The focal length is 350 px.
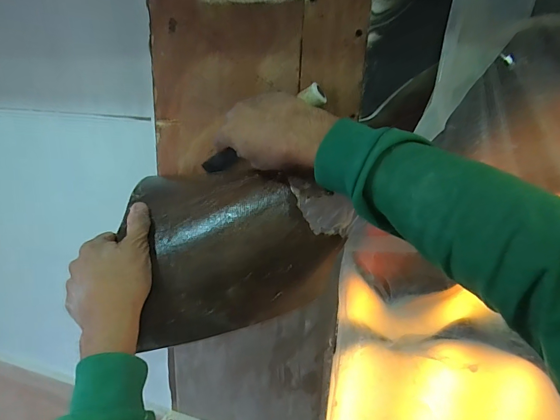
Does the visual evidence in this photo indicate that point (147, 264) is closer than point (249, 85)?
Yes

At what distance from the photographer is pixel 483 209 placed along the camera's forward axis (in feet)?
0.80

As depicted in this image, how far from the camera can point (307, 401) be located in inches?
22.82

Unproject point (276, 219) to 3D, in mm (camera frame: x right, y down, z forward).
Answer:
(-4, 11, 394)

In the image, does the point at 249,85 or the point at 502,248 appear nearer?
the point at 502,248

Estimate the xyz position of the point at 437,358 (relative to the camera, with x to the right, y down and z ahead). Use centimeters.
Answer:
(22.0, 20.8, 48.4)

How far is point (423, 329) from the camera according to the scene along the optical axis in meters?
0.48

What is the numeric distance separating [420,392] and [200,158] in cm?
47.4

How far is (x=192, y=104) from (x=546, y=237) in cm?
44.3

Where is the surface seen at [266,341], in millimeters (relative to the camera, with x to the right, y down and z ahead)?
(-22, 215, 568)

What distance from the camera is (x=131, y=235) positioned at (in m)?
0.39

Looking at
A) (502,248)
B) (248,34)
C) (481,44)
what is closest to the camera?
(502,248)

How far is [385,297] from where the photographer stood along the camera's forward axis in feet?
1.60

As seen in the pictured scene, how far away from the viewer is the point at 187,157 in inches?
20.67

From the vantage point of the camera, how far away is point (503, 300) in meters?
0.25

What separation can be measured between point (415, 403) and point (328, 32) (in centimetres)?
53.3

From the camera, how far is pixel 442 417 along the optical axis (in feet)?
1.69

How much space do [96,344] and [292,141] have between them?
25.8 cm

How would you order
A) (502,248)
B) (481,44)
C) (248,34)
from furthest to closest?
(248,34)
(481,44)
(502,248)

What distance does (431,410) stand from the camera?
51.4cm

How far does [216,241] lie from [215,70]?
24.4cm

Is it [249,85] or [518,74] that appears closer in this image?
[518,74]

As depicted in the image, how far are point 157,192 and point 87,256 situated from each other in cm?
13.0
